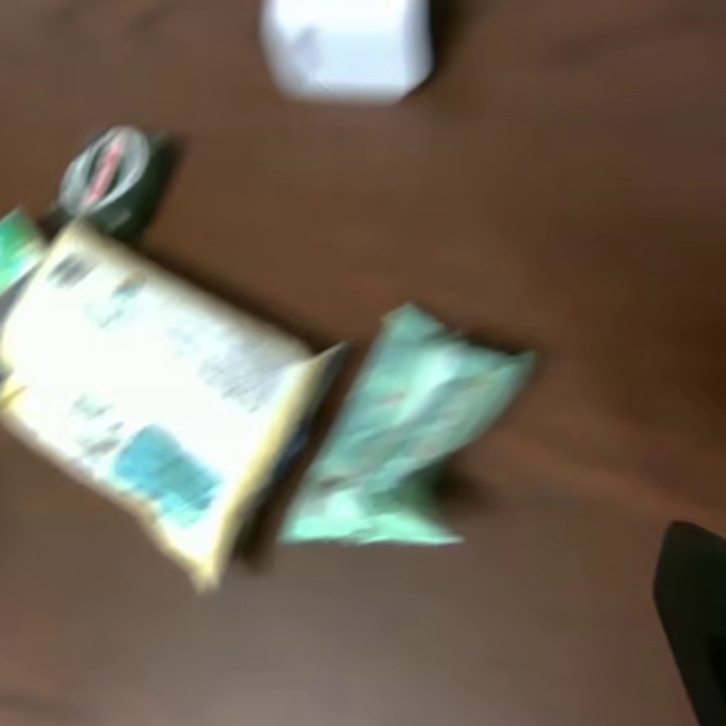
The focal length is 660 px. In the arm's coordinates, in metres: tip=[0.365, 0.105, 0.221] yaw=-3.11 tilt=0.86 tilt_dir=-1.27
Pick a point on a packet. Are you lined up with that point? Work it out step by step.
Packet: at (436, 386)
Going straight down, the gripper lands at: (453, 622)
Gap right in the picture ~ 0.004 m
Gap up in the picture ~ 0.097 m
Picture right, in the arm's axes = (cos(yaw), sin(yaw)) = (cos(-3.11), sin(-3.11)) = (-1.000, -0.032)
Picture up, in the arm's axes = (-sin(yaw), cos(yaw)) = (0.032, -1.000)
Move = gap right * picture right + gap up * picture up = 0.004 * (-1.000, -0.032) + 0.097 * (0.032, -1.000) = (-0.001, -0.097) m
New position = tip + move = (0.365, 0.105) + (-0.001, -0.097) = (0.364, 0.008) m
Distance to move = sqrt((-0.001)**2 + (-0.097)**2) = 0.097 m
Lined up (within 0.02 m)? 0.097 >= 0.02, so no
